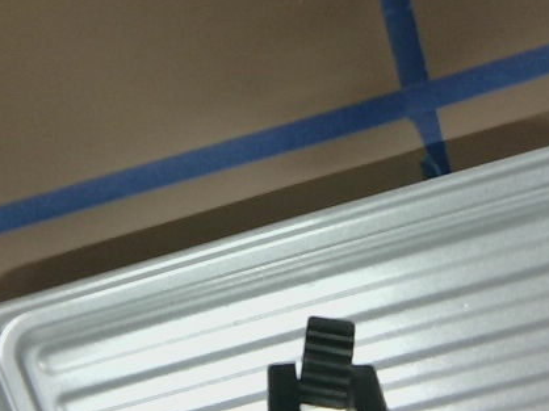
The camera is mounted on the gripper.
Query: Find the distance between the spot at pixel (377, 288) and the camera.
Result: Estimated at 22.5 centimetres.
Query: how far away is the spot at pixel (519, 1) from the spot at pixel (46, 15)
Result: 16.4 centimetres or so.
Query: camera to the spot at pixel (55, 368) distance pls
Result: Roughly 24.0 centimetres from the viewpoint.
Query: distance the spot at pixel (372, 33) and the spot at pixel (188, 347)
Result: ~13.4 centimetres
